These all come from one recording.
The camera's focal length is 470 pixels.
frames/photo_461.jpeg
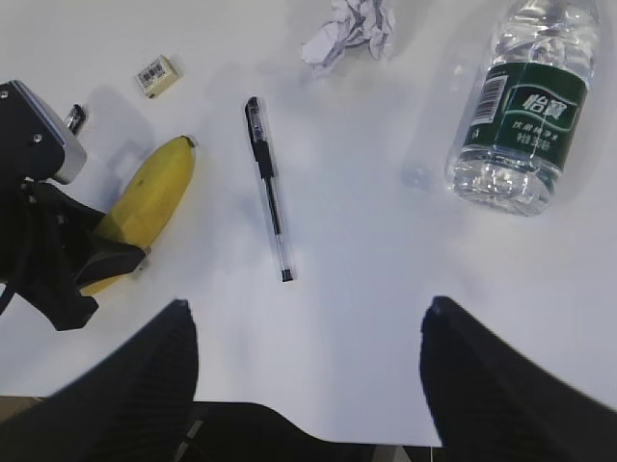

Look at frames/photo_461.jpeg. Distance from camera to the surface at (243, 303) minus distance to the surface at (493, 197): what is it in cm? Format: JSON {"value_cm": 8}
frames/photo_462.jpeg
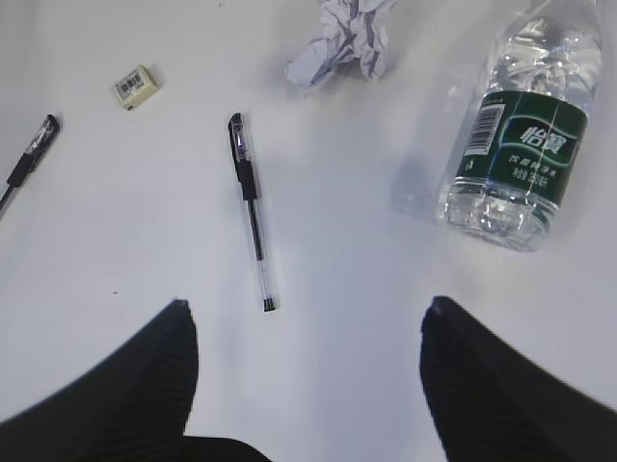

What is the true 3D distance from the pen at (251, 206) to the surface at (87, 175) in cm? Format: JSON {"value_cm": 15}
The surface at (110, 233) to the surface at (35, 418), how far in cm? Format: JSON {"value_cm": 34}
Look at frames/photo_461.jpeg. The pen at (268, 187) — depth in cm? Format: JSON {"value_cm": 37}
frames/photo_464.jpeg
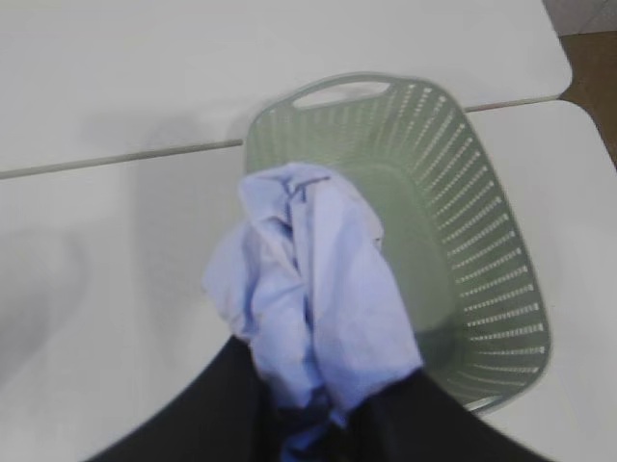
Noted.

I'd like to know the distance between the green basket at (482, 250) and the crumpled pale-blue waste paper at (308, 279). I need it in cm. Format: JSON {"value_cm": 25}
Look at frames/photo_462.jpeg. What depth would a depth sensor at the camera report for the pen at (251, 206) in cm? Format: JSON {"value_cm": 36}
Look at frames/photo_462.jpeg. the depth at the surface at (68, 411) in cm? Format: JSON {"value_cm": 7}
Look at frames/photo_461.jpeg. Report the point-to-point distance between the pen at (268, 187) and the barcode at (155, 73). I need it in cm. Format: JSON {"value_cm": 14}
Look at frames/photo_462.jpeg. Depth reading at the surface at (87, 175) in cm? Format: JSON {"value_cm": 40}
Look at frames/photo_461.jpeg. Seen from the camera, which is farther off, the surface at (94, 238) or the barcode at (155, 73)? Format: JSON {"value": "barcode at (155, 73)"}
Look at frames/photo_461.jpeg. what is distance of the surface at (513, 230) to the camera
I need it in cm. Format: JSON {"value_cm": 32}
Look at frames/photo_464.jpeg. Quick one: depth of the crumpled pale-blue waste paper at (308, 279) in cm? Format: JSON {"value_cm": 10}
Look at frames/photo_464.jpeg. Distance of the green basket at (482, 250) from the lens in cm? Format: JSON {"value_cm": 32}
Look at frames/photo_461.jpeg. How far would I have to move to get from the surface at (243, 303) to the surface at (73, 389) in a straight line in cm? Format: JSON {"value_cm": 30}
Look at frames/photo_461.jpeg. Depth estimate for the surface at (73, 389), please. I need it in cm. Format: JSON {"value_cm": 8}
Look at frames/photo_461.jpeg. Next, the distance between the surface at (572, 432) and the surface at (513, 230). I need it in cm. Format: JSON {"value_cm": 28}
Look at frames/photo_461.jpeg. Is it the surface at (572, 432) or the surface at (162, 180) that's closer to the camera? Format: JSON {"value": "surface at (572, 432)"}
